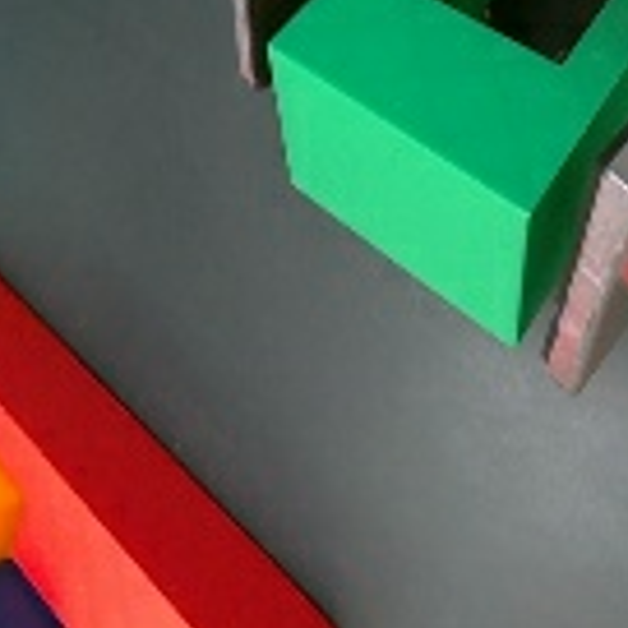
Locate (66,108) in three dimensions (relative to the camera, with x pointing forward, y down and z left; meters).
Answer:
(0.318, -0.066, 0.105)

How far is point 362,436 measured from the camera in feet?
0.785

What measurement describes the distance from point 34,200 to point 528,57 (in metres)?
0.252

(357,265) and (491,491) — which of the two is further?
(357,265)

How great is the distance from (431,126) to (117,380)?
20.0cm

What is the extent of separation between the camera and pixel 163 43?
11.44 inches

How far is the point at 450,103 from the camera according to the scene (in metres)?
0.133

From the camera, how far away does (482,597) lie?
0.216 meters

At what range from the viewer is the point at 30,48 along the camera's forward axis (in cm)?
33.3

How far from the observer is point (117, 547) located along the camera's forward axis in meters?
0.221

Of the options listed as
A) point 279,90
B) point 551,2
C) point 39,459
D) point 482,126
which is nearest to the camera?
point 482,126

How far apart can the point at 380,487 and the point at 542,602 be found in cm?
5.7

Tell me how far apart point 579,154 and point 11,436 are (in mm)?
197

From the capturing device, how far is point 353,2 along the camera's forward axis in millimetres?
150

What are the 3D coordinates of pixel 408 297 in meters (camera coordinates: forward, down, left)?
(0.232, -0.004, -0.031)

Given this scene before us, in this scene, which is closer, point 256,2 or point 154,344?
point 256,2

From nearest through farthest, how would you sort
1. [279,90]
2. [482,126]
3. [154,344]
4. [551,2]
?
1. [482,126]
2. [279,90]
3. [551,2]
4. [154,344]

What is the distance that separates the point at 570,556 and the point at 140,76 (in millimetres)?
211

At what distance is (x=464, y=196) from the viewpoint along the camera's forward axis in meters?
0.128

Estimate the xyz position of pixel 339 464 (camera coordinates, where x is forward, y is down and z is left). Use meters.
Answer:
(0.243, 0.038, -0.009)

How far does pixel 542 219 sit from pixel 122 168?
0.213 metres

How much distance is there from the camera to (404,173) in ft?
0.451

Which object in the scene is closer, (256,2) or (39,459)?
(256,2)
